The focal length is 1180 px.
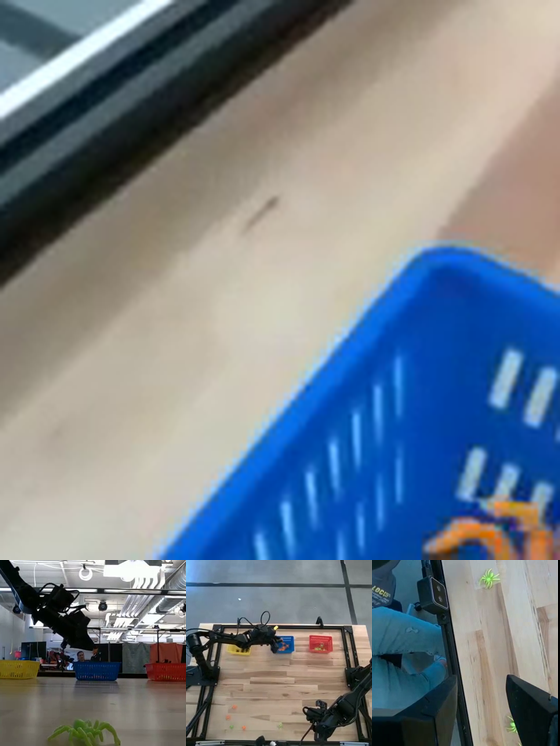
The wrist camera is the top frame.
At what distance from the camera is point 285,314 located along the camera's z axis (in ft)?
0.882

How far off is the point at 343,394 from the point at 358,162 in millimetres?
131

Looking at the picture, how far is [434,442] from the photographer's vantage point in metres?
0.216

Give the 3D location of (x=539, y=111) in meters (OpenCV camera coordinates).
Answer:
(0.073, -0.047, 0.327)

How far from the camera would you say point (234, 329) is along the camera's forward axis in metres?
0.265

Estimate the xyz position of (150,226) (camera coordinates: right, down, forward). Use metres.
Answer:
(-0.029, -0.012, 0.286)

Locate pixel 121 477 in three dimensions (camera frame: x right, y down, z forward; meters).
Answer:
(-0.030, 0.039, 0.236)

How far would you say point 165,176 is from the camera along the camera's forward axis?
29.8cm

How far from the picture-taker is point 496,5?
0.361 m

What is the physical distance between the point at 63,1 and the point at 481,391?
169.0 centimetres

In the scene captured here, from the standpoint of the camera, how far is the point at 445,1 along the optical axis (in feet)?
1.184

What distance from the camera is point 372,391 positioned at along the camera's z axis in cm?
19.3

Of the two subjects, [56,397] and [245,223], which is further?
[245,223]

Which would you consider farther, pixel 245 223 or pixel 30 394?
pixel 245 223

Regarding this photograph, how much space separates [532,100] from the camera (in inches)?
13.02

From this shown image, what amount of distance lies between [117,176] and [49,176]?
0.023 metres

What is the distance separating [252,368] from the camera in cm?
25.7

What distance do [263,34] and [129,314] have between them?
0.320ft

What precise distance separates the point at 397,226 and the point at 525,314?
0.097m

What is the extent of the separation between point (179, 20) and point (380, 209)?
0.071 meters
